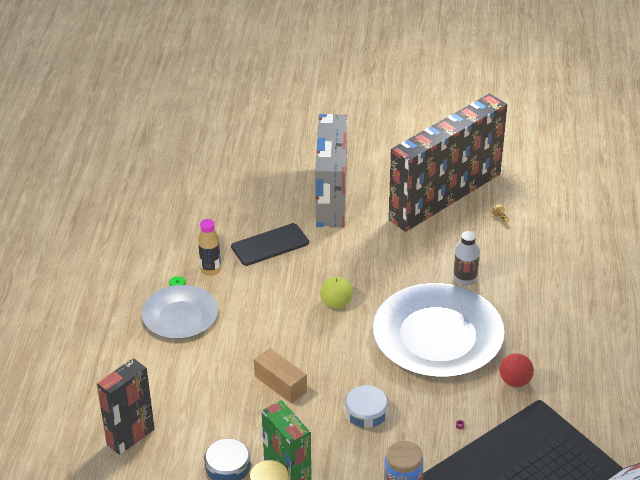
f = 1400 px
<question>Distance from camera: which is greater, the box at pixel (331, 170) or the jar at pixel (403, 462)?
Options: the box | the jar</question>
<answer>the box</answer>
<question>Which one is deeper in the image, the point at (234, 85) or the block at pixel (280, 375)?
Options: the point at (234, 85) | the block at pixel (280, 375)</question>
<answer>the point at (234, 85)</answer>
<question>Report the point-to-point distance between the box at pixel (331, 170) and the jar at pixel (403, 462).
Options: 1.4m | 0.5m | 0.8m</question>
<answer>0.8m</answer>
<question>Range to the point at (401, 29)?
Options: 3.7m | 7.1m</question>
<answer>3.7m</answer>
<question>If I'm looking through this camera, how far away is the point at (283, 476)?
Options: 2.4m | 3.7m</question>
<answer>2.4m</answer>
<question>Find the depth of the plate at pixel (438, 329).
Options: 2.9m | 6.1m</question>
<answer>2.9m</answer>
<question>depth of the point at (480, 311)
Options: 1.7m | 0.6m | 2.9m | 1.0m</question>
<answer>2.9m</answer>
